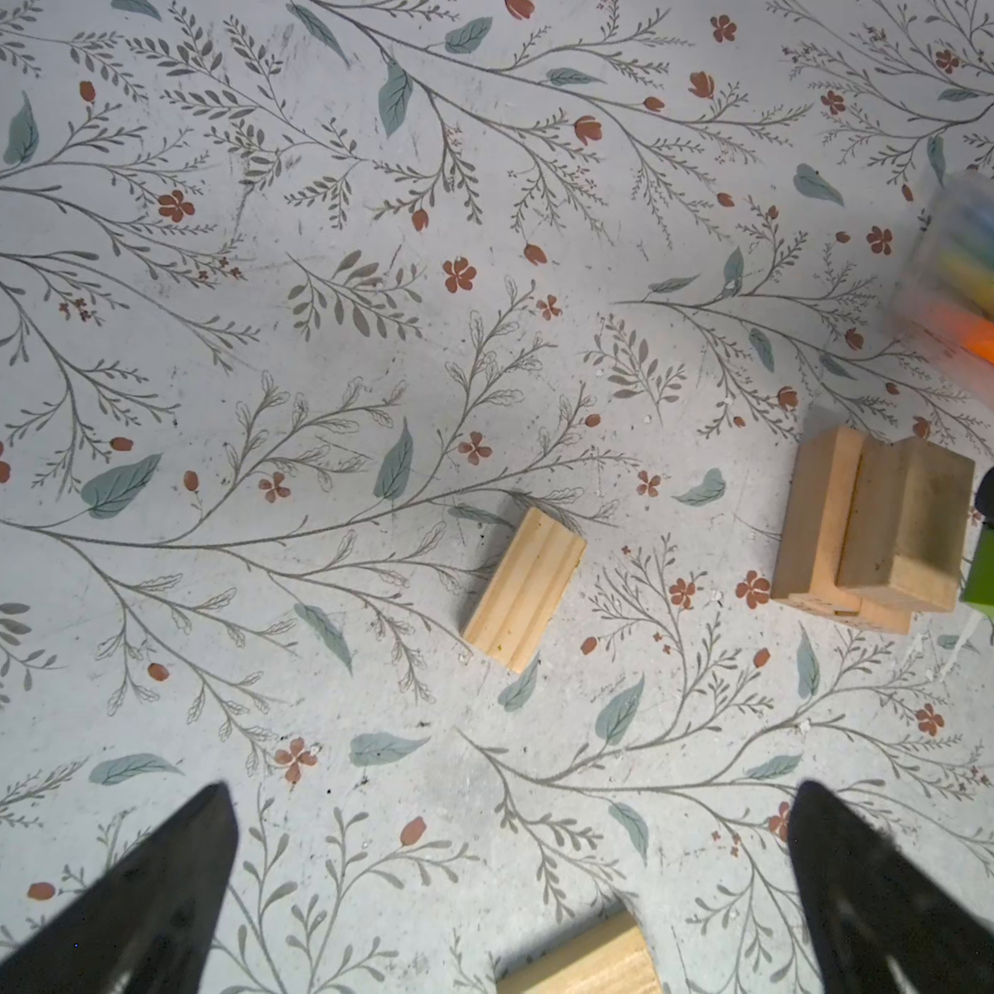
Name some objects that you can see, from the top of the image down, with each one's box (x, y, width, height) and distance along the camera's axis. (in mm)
- wooden block: [771, 427, 140, 207], 252 mm
- wooden block: [837, 436, 138, 176], 218 mm
- wooden block: [463, 508, 123, 165], 231 mm

